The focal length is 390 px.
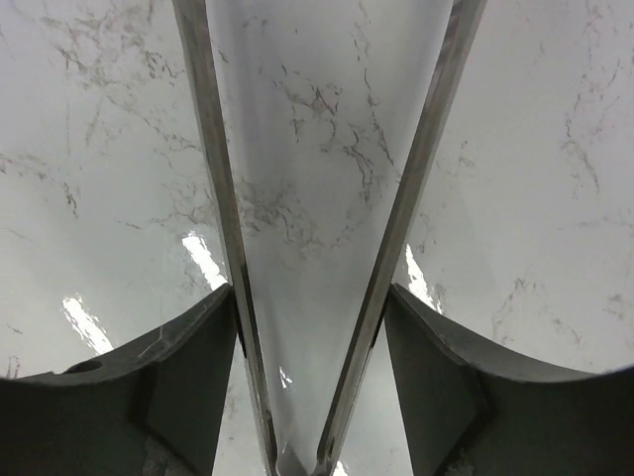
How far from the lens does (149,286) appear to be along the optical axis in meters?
0.154

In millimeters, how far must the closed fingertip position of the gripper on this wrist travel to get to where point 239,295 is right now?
28

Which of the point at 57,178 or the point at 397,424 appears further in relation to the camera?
the point at 397,424

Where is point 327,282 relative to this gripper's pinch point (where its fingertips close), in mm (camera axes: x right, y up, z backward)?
(7, 4, -3)

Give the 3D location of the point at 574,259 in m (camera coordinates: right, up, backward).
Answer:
(0.100, -0.008, -0.148)

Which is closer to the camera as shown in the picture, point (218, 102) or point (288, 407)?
point (218, 102)

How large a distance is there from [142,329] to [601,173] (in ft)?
0.615

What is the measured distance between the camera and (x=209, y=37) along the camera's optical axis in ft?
0.427

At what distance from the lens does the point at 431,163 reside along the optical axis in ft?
0.459

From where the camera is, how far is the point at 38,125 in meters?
0.138

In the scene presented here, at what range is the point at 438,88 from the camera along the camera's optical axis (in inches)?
5.25

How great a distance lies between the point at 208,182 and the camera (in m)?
0.143

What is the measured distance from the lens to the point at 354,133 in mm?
138

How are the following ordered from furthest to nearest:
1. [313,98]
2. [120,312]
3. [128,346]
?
[120,312] > [313,98] > [128,346]

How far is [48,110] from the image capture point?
5.40 inches

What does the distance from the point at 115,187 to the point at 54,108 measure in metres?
0.034

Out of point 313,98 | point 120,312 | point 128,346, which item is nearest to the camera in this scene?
point 128,346

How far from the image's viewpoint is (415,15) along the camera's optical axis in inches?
5.02

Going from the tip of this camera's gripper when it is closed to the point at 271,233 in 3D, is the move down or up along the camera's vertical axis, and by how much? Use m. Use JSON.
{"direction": "up", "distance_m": 0.023}

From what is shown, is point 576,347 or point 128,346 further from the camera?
point 576,347

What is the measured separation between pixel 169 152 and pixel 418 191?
3.62 inches

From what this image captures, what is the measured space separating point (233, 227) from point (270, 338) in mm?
48

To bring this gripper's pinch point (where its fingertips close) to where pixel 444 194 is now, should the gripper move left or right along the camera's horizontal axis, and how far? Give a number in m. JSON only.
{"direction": "right", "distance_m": 0.050}

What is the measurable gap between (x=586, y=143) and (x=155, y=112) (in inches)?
6.08

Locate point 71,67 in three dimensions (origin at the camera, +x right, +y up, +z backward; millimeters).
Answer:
(-85, 59, -133)

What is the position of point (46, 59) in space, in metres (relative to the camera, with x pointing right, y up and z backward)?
(-0.093, 0.062, -0.133)

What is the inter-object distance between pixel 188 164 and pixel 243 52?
4.3 cm
